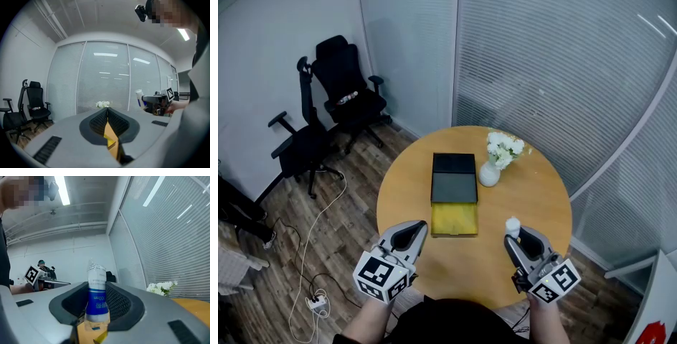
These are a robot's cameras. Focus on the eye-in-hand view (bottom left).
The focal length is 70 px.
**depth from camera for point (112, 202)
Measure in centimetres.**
about 137.2 cm

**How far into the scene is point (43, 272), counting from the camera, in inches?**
about 8.5 in

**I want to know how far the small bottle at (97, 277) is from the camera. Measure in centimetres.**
about 10.9 cm

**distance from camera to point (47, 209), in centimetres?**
about 149.0 cm

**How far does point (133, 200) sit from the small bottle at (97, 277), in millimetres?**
about 1249 mm

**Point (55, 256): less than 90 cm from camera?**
nope

